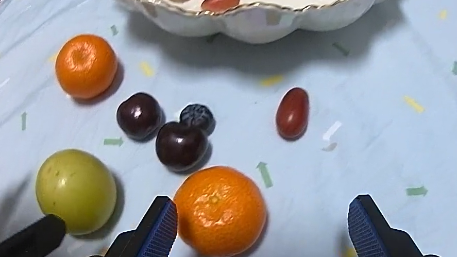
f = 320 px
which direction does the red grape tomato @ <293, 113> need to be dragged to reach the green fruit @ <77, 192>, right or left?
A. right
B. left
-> B
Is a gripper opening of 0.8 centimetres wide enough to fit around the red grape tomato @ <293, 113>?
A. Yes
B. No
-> B
